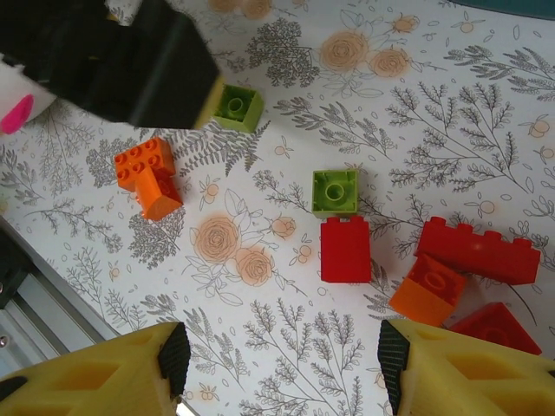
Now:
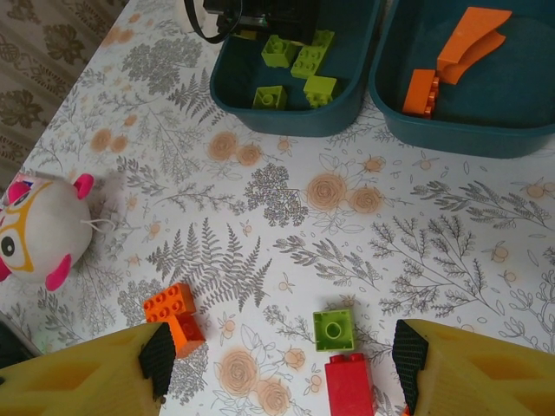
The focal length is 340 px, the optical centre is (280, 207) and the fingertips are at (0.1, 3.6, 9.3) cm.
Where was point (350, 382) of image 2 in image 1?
[348, 247]
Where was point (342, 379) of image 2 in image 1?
[339, 242]
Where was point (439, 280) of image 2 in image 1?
[463, 152]
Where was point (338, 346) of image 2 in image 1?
[338, 208]
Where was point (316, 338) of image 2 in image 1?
[313, 200]
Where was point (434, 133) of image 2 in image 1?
out of view
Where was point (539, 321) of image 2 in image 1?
out of view
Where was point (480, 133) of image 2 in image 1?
out of view
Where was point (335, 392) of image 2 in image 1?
[328, 255]
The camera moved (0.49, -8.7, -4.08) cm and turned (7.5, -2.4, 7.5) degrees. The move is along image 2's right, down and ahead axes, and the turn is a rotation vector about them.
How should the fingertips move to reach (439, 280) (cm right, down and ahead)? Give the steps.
In image 1: (463, 152)
Lens distortion: small
With the camera's turn undone = (463, 152) rotated by (-7.5, 2.4, -7.5) degrees = (472, 172)
Disparity in y = 172 - 280 = -108 px
Pixels from centre = 172 - 207 = -35 px
Depth = (focal length * move down - pixels from centre * move ahead) / disparity = (340 * (-8.7) - (-35) * (-4.08)) / (-108) = (-2958 - 142.8) / (-108) = -3100.8 / (-108) = 28.7 cm
Right of the camera ≈ 13.6 cm
Down from the camera ≈ 6.2 cm
From the fingertips = (right, down, depth) - fingertips = (13.6, 6.2, 28.7) - (0.1, 3.6, 9.3) = (13.5, 2.6, 19.4) cm
Would the fingertips close on that exact spot? no
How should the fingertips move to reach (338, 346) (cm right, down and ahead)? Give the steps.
In image 1: (338, 208)
Lens distortion: small
With the camera's turn undone = (338, 208) rotated by (-7.5, 2.4, -7.5) degrees = (356, 244)
Disparity in y = 244 - 346 = -102 px
Pixels from centre = 244 - 207 = 37 px
Depth = (focal length * move down - pixels from centre * move ahead) / disparity = (340 * (-8.7) - 37 * (-4.08)) / (-102) = (-2958 - (-150.96)) / (-102) = -2807.04 / (-102) = 27.5 cm
Right of the camera = (x - centre x) * depth / focal length = (338 - 280) * 27.5 / 340 = 4.7 cm
Down from the camera = (y - centre y) * depth / focal length = (346 - 207) * 27.5 / 340 = 11.2 cm
From the fingertips = (right, down, depth) - fingertips = (4.7, 11.2, 27.5) - (0.1, 3.6, 9.3) = (4.6, 7.6, 18.2) cm
Would the fingertips close on that exact spot? no
